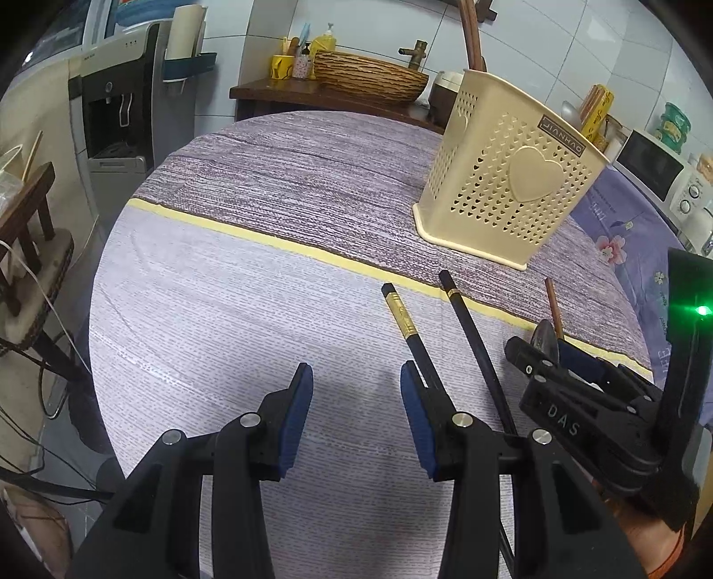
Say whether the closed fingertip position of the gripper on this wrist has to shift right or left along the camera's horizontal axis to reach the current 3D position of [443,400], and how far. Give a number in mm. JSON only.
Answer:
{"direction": "right", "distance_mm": 31}

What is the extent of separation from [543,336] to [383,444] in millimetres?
141

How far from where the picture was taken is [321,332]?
0.503ft

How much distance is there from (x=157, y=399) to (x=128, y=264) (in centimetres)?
10.6

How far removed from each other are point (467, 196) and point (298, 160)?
0.193 metres

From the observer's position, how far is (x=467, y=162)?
174 millimetres

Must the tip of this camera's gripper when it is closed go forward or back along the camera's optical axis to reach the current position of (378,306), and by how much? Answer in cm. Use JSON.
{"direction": "forward", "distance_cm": 4.5}

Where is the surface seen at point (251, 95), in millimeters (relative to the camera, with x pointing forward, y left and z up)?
(593, 312, 597)

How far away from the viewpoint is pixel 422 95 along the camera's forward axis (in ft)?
2.857

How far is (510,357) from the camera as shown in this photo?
0.166 meters

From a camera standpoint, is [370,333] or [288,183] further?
[288,183]

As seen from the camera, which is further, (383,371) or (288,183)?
(288,183)

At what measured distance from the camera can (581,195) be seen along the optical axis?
0.172 m

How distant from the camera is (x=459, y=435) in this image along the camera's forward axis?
0.233ft

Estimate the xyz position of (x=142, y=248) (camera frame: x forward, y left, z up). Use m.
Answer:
(0.154, 0.159, 0.037)

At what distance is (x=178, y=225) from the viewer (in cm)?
17.6

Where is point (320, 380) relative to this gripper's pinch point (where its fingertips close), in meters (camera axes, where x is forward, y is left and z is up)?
(0.005, 0.019, -0.007)

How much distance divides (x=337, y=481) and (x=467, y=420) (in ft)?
0.230

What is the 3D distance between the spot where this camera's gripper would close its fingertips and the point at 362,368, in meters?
0.016

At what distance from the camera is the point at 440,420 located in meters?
0.080

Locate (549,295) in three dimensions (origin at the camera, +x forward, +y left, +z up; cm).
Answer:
(24.0, -20.5, 0.3)

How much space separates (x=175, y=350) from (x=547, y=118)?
284 millimetres

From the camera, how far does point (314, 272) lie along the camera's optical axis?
18.0cm

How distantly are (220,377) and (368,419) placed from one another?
0.255 feet

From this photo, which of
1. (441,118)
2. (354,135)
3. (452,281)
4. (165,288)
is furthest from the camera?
(441,118)

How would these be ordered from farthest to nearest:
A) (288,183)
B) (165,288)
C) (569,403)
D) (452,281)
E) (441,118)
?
(441,118) → (288,183) → (452,281) → (165,288) → (569,403)
